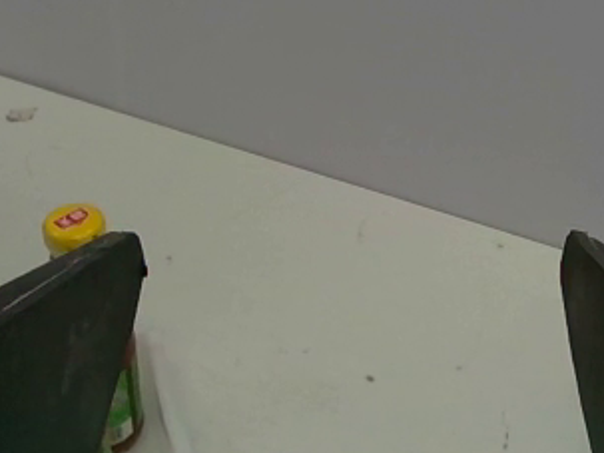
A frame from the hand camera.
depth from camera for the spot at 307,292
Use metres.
0.678 metres
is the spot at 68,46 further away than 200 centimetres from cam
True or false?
false
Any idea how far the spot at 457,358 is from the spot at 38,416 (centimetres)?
55.0 centimetres
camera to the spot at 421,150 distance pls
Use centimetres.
73.5 centimetres
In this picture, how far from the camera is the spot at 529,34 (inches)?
24.6 inches
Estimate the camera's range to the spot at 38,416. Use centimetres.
11.5 centimetres
